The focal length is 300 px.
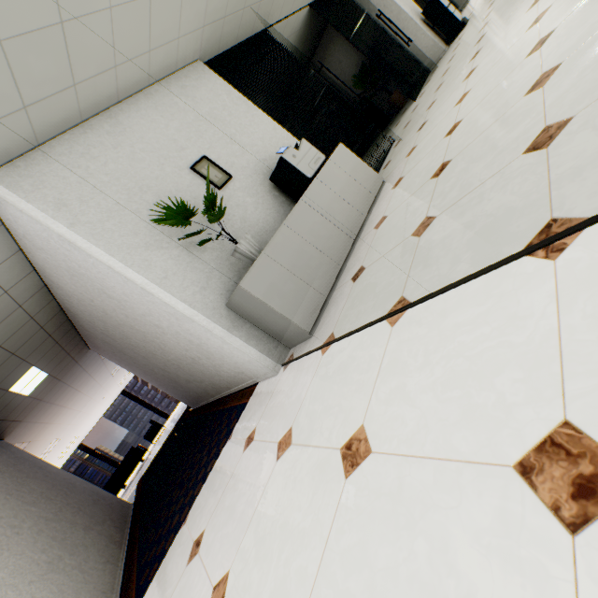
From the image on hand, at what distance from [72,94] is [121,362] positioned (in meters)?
5.85

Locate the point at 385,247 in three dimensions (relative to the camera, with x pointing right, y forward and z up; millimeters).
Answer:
(707, 2447, 424)

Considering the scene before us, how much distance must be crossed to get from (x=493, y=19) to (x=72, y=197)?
20.3 ft

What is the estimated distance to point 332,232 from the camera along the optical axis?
10.7 feet

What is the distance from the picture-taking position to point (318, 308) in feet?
9.20

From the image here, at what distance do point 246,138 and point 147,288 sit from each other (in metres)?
2.45

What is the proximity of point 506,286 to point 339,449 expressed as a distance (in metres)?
0.94

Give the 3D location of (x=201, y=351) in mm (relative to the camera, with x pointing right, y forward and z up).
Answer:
(-1140, 3492, -617)

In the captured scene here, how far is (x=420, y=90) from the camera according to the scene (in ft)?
24.1

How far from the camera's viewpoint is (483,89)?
2.75m

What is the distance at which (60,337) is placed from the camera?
561cm

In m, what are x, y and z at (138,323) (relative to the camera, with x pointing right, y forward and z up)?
(-1.99, 3.71, -0.31)

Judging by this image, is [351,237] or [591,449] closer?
[591,449]

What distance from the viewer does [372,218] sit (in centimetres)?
347

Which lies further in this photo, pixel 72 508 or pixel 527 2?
pixel 72 508

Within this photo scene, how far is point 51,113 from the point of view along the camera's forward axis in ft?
8.73

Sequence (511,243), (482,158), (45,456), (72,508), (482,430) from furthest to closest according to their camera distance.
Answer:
(45,456) → (72,508) → (482,158) → (511,243) → (482,430)

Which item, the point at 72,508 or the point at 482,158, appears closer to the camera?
the point at 482,158

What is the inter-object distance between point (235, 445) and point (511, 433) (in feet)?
8.08

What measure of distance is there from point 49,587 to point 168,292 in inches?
108

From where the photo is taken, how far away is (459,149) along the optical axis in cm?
233

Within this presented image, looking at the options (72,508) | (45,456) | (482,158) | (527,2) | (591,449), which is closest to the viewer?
(591,449)

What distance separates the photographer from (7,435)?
6.29 metres
